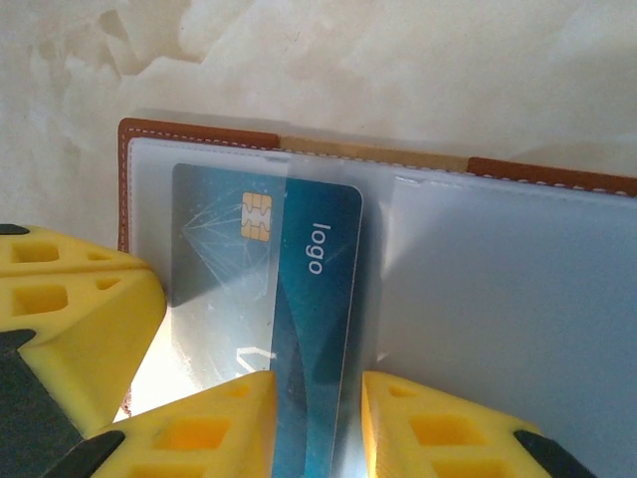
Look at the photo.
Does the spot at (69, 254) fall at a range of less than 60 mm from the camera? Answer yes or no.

No

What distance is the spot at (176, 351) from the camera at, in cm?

12.0 cm

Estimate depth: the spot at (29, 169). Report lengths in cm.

15.7 cm

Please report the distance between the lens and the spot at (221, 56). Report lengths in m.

0.104 m

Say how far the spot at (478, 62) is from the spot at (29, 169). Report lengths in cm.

16.9 cm

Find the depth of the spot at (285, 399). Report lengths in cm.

9.9 cm

